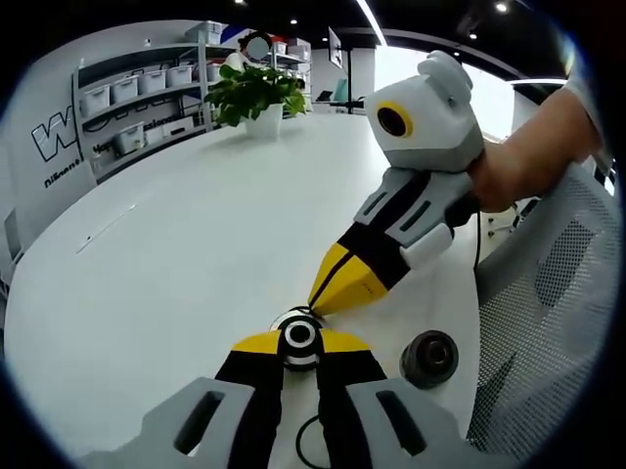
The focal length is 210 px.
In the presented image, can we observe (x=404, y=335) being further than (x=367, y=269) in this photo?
Yes

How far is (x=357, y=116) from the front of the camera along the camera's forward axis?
127.3 centimetres

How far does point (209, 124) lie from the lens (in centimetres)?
195.4

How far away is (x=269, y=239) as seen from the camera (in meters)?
0.230

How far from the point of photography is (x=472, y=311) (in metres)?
0.144

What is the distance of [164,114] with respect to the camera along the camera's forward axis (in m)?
1.789

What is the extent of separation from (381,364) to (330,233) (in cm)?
15.4

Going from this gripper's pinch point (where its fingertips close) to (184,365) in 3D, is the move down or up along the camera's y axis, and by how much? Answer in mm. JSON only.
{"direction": "down", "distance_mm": 40}

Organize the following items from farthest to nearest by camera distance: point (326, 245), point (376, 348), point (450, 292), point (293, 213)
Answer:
point (293, 213) > point (326, 245) > point (450, 292) > point (376, 348)

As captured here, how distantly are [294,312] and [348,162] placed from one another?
0.381 meters

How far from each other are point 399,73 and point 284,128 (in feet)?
15.697

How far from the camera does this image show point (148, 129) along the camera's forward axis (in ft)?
5.456

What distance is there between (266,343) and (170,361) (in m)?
0.106

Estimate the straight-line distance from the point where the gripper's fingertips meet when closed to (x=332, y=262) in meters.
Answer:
0.049

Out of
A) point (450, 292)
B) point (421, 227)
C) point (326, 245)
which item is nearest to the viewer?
point (421, 227)

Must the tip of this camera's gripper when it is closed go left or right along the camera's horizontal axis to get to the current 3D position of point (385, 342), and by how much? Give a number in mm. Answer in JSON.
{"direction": "right", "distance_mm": 54}

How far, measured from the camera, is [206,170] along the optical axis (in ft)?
1.436

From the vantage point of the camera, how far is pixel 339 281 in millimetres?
120

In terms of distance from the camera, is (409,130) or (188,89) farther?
(188,89)

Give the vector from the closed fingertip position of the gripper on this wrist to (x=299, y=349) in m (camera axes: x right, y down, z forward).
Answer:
(-0.010, 0.009, -0.003)

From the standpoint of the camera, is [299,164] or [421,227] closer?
[421,227]

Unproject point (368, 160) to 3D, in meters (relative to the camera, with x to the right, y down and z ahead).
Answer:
(0.137, -0.181, 0.448)

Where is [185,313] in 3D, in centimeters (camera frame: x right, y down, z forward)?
(-11.2, 6.8, 15.3)

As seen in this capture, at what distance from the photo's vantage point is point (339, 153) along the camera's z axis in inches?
19.15

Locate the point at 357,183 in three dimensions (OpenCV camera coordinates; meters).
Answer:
(0.083, -0.095, 0.346)

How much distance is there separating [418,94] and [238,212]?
0.844 ft

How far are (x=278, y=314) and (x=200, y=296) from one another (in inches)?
3.06
